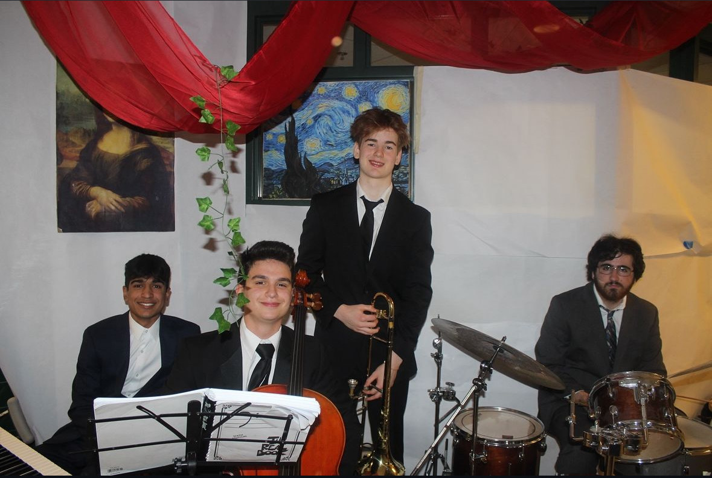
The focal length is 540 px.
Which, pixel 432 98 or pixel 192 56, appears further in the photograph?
pixel 432 98

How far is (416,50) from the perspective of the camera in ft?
8.91

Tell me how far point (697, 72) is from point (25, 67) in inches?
142

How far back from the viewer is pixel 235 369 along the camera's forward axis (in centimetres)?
232

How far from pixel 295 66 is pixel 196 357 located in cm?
136

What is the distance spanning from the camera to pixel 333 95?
3.19m

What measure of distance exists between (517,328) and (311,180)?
1490 millimetres

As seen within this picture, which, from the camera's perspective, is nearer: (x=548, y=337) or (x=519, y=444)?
(x=519, y=444)

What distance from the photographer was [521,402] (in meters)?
3.17

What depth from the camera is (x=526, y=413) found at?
111 inches

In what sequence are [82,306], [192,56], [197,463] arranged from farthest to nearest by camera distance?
[82,306]
[192,56]
[197,463]

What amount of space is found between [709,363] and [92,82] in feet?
10.7

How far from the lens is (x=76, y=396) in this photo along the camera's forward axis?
8.94 feet

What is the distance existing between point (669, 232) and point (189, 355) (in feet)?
8.61

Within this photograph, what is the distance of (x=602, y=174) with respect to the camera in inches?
120

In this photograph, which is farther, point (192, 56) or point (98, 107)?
point (98, 107)

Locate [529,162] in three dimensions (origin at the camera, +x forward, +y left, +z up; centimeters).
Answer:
(307, -99, 44)

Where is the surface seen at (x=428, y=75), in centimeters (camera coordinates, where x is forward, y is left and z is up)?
(312, -42, 95)

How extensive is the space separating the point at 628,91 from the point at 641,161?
15.7 inches

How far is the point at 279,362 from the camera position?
91.6 inches

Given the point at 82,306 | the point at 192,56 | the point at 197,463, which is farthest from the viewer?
the point at 82,306

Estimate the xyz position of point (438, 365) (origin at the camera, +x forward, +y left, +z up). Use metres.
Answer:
(2.94, -0.45, -0.69)

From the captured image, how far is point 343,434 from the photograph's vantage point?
2.16 metres
